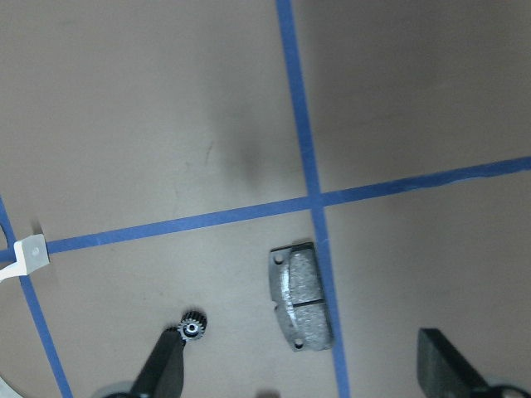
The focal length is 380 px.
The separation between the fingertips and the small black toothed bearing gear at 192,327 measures 17.3cm.
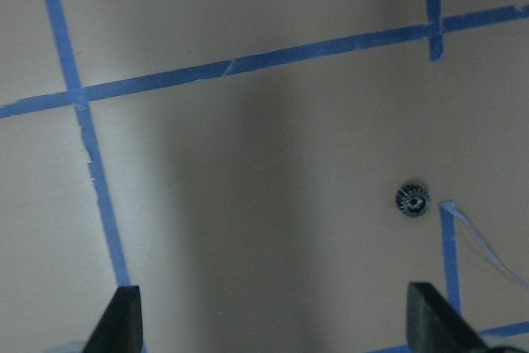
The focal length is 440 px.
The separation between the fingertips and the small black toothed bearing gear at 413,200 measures 19.0cm.
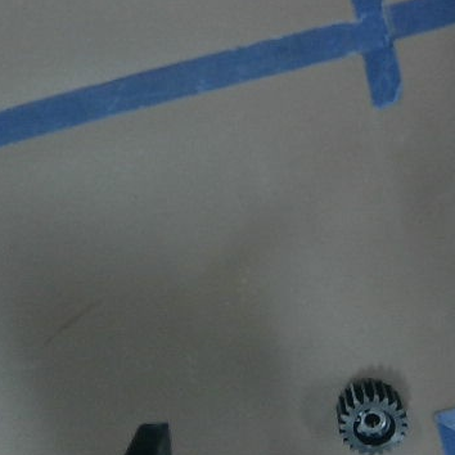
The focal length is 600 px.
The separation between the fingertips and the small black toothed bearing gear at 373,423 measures 3.9cm.
